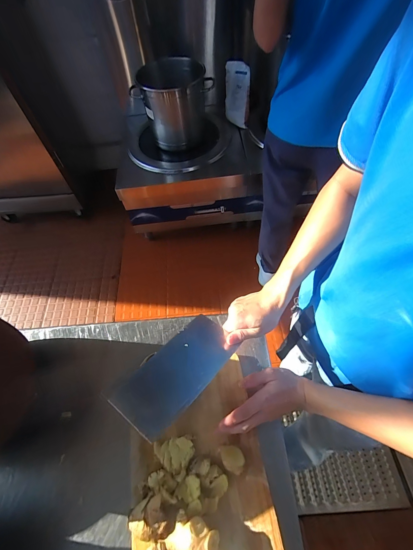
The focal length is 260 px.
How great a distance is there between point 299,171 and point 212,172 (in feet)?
1.671

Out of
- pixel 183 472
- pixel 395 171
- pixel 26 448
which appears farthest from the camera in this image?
pixel 26 448

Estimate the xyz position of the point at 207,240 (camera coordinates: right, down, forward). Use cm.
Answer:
(0.3, -21.2, 160.3)

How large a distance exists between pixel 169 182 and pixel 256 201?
0.472 metres

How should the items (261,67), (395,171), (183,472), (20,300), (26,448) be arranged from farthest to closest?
(20,300)
(261,67)
(26,448)
(183,472)
(395,171)

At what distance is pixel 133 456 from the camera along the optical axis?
41.9 cm

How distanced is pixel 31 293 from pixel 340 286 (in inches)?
65.97

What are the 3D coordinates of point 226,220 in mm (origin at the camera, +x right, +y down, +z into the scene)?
(114, -310, 1499)

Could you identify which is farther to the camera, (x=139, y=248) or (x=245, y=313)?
(x=139, y=248)

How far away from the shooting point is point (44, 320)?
140.7cm

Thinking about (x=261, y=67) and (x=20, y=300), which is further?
(x=20, y=300)

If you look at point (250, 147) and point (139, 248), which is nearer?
point (250, 147)

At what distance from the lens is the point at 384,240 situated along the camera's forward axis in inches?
9.76

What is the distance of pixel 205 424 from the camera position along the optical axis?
435 mm

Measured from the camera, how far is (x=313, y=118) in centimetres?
69.4

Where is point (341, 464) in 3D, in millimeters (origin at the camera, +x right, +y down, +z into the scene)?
(537, 751, 1038)

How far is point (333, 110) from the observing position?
65.3 centimetres

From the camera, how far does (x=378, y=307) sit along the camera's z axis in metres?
0.297

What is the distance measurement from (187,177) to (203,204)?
176mm

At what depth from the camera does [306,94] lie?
67.2 cm

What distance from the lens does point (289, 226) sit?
3.787 feet

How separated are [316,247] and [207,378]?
26.6 centimetres

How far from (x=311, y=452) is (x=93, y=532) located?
0.644m
